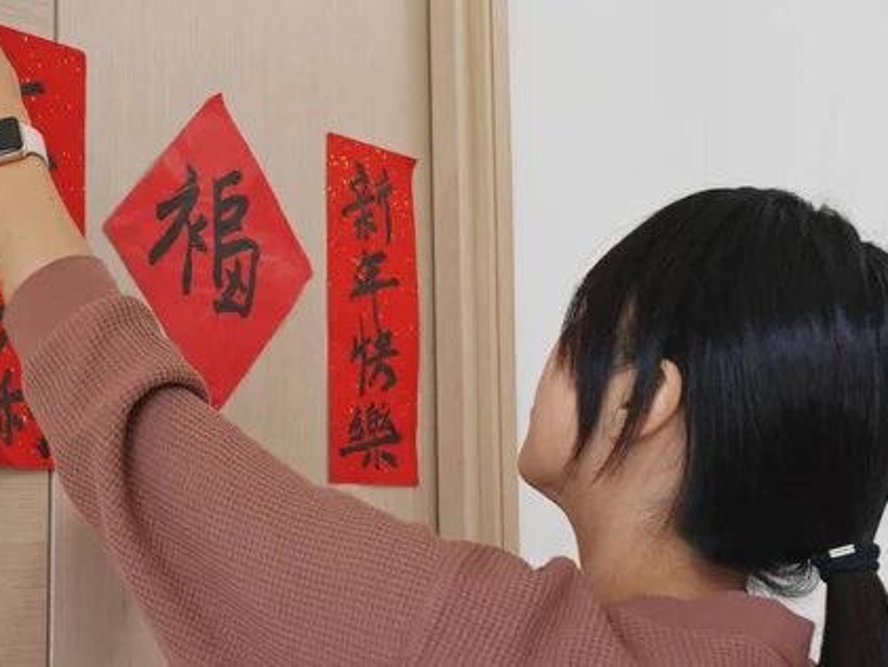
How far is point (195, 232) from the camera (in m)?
1.178
